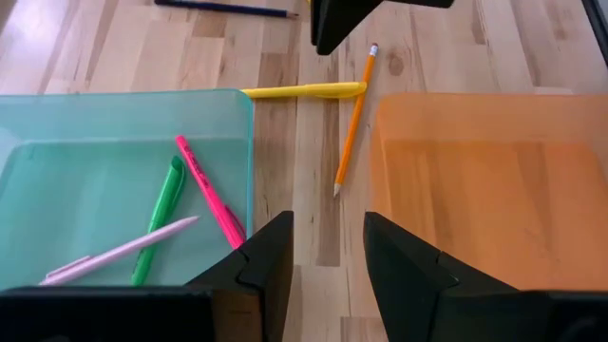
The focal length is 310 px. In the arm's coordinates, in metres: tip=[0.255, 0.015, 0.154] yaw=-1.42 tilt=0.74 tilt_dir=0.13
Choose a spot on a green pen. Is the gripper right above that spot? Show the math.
Green pen: pixel (176, 175)
Spot straight below the gripper: (315, 270)
Error right in the picture ≈ -0.128 m
Error up in the picture ≈ 0.084 m
Picture right, in the arm's axes = (cos(yaw), sin(yaw)) = (cos(-1.42), sin(-1.42)) = (0.150, -0.989)
Picture up, in the arm's axes = (-sin(yaw), cos(yaw)) = (0.989, 0.150)
Move = error right × picture right + error up × picture up = -0.128 × (0.150, -0.989) + 0.084 × (0.989, 0.150) = (0.064, 0.139) m
Goal = tip + move = (0.255, 0.015) + (0.064, 0.139) = (0.319, 0.154) m
Distance to move = √(0.064² + 0.139²) = 0.153 m
Lined up (within 0.02 m)? 0.153 ≥ 0.02, so no
